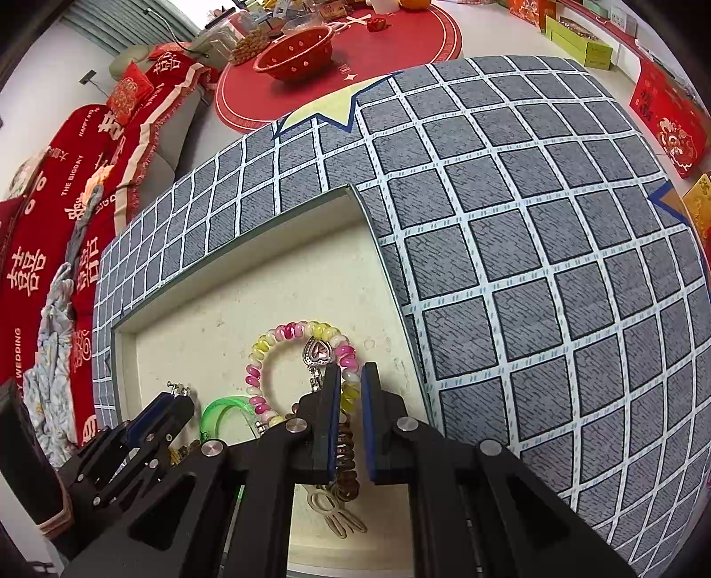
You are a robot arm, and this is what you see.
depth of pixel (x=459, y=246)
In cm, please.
Somewhere near 13.8 centimetres.
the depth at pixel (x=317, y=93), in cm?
Maybe 38.1 centimetres.
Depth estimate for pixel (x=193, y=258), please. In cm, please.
It's roughly 21.8 centimetres from the lens.
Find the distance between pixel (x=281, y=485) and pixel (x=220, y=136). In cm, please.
It's about 170.4 centimetres.
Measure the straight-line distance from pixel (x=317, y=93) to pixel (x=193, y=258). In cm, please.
I get 38.2 centimetres.
